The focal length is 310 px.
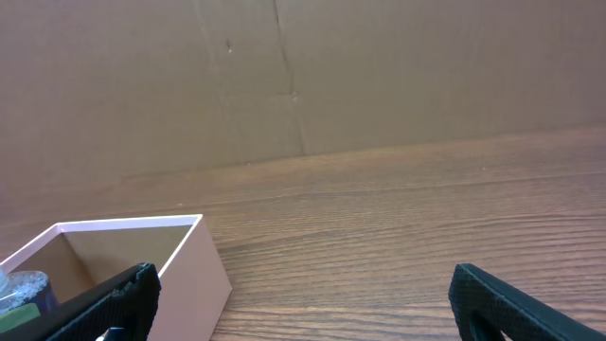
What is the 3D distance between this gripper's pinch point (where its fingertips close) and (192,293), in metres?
0.216

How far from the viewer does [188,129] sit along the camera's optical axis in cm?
65.0

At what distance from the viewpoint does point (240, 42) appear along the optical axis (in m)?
0.557

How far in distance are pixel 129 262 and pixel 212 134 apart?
0.347m

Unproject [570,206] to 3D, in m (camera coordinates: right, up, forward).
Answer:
(0.328, -0.046, 0.369)

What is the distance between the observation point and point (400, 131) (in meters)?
0.596

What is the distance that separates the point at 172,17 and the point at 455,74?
20.30 inches

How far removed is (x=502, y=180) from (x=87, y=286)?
56.8cm

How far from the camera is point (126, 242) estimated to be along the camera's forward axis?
341 mm

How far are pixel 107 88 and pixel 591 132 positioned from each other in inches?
35.92

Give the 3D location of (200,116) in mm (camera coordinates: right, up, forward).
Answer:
(-207, 108, 635)

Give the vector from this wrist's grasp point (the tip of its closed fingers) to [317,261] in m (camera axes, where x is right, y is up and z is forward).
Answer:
(0.021, -0.075, 0.270)

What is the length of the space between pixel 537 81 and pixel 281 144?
0.474 meters

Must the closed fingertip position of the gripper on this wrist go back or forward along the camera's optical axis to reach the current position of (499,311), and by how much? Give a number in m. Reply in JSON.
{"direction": "back", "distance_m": 0.023}

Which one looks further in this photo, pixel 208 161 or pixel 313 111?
pixel 208 161

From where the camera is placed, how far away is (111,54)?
597 millimetres

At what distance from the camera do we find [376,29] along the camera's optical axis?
0.521 metres

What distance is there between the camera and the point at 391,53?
0.535 m

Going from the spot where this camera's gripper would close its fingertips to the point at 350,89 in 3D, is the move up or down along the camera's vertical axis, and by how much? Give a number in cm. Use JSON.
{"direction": "up", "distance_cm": 18.3}

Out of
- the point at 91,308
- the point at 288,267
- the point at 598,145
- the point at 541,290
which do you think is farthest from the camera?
the point at 598,145

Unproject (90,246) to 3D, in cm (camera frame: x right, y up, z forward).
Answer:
(-23.9, -8.8, 34.7)

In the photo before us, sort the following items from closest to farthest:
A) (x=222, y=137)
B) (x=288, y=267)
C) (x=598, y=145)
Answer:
(x=288, y=267), (x=598, y=145), (x=222, y=137)

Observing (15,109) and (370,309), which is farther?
(15,109)

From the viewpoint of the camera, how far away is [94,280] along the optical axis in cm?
37.2

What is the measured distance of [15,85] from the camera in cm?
65.4

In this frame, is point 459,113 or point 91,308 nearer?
point 91,308

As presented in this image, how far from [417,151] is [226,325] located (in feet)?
1.452
